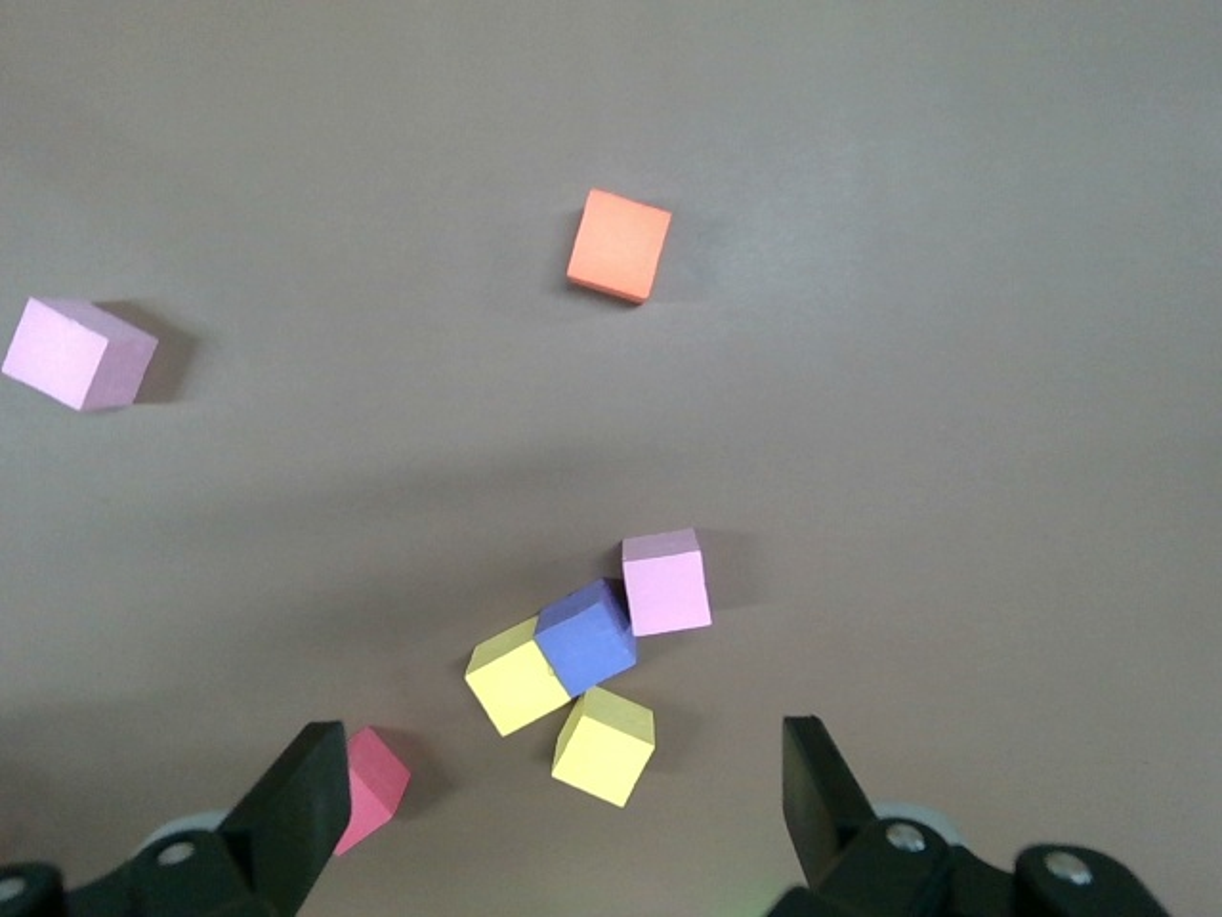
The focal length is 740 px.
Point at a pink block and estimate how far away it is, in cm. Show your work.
Pixel: (663, 564)
Endpoints: (658, 535), (673, 632)
Span in pixels = √((673 - 658)² + (632 - 535)²) = 98 px
True span ≈ 7.7 cm
Depth = focal length · true span / span in pixels = 740 · 7.7 / 98 = 58.1 cm
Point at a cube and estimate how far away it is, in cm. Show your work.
Pixel: (73, 352)
Endpoints: (57, 400), (100, 310)
Span in pixels = √((100 - 57)² + (400 - 310)²) = 100 px
True span ≈ 7.6 cm
Depth = focal length · true span / span in pixels = 740 · 7.6 / 100 = 56.2 cm
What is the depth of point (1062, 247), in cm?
57.4
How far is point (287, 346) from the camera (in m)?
0.59
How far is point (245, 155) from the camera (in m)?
0.57
